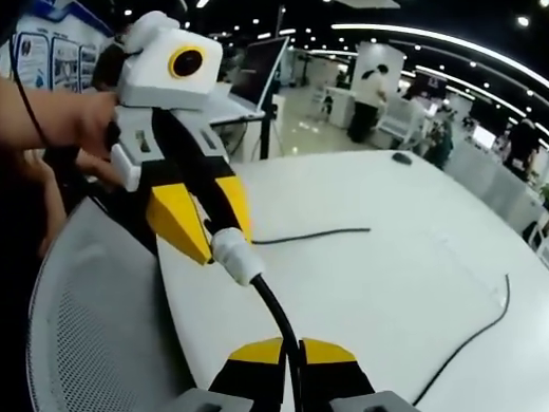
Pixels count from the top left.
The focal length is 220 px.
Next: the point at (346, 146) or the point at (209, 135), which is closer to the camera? The point at (209, 135) is nearer the lens.
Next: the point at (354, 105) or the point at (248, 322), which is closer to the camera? The point at (248, 322) is nearer the lens.
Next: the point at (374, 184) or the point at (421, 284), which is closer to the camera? The point at (421, 284) is nearer the lens.
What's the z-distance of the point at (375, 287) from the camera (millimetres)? Somewhere near 330mm.
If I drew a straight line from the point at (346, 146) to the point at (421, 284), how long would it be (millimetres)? Close to 3254mm.
